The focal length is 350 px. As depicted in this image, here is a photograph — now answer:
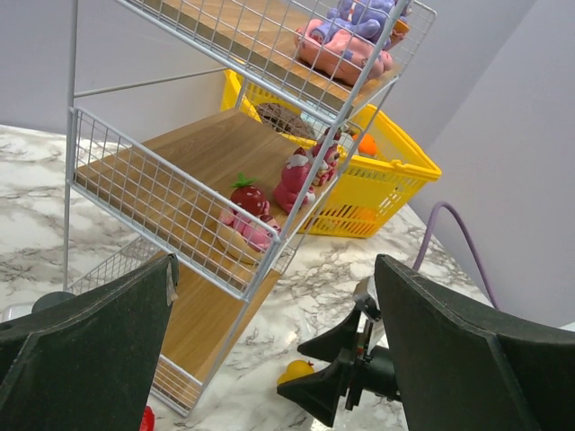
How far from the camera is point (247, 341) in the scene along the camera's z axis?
54.2 cm

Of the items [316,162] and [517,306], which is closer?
[316,162]

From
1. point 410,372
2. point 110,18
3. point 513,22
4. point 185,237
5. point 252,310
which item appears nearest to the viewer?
point 410,372

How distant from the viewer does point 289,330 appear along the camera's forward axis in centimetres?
58.9

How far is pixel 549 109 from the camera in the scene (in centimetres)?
87.5

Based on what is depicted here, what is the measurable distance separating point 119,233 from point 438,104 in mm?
943

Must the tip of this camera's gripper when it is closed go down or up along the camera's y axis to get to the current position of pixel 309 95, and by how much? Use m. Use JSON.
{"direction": "up", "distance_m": 0.090}

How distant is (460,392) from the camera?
0.249 ft

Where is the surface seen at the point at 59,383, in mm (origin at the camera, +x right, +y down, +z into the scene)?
(-49, 35, 75)

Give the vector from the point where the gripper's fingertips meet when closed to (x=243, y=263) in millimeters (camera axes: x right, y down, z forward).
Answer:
(-35, 20, 163)

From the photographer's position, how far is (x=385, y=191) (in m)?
0.76

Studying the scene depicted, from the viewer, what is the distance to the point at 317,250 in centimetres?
78.2

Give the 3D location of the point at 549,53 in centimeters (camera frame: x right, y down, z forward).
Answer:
(66.0, -42.4, 88.6)

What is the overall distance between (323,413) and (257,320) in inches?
7.67

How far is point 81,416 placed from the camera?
0.08 meters

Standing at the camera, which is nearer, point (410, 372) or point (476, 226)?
point (410, 372)

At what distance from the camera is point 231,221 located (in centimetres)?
30.5

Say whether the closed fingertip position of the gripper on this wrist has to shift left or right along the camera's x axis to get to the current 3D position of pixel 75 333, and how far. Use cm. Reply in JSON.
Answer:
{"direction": "left", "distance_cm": 4.3}

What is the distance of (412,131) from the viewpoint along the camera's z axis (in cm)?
109.4

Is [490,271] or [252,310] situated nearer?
[252,310]

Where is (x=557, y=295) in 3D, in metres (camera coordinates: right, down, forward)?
(0.639, 0.182, 0.830)

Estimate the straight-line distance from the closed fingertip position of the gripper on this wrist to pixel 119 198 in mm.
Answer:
218

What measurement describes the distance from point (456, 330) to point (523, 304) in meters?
1.00

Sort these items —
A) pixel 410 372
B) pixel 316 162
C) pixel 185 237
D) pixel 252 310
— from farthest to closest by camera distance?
1. pixel 252 310
2. pixel 185 237
3. pixel 316 162
4. pixel 410 372

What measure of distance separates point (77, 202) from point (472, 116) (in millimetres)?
1057

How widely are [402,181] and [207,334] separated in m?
0.50

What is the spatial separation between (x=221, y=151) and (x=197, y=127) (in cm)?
5.2
